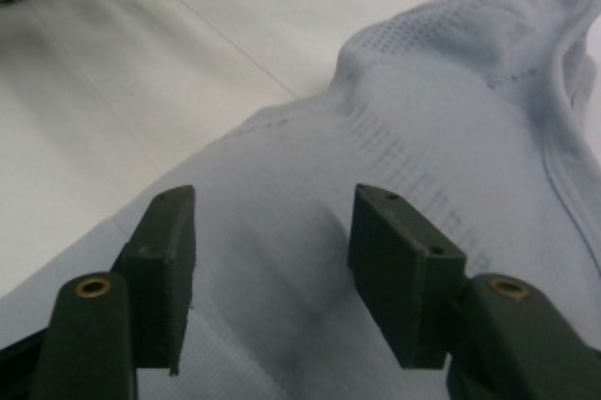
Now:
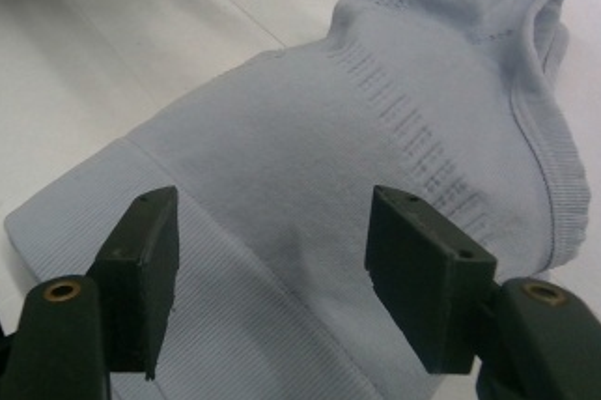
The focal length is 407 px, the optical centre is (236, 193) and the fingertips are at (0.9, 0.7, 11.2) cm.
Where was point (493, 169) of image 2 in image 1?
[531, 252]
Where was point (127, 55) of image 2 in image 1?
[120, 106]
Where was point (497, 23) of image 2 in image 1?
[518, 62]
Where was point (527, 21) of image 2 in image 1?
[554, 64]
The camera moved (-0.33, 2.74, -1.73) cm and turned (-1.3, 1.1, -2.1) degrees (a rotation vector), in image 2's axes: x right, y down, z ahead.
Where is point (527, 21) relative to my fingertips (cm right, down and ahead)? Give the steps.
In image 1: (554, 64)
Lens distortion: small
With the camera's turn undone = (554, 64) rotated by (1.3, -1.1, 2.1) degrees = (548, 67)
Shift in y = 67 - 21 = 46 px
Pixels from centre = 67 - 193 = -126 px
Depth = (focal length * move down - pixels from centre * move ahead) / shift = (407 * 2.74 - (-126) * (-1.73)) / 46 = (1115.18 - 217.98) / 46 = 897.2 / 46 = 19.5 cm
Right of the camera ≈ 14.1 cm
Down from the camera ≈ -8.4 cm
Offset = (right, down, depth) - fingertips = (14.1, -8.4, 19.5) - (0.9, 0.7, 11.2) = (13.2, -9.1, 8.3) cm
Would the fingertips close on that exact spot? no
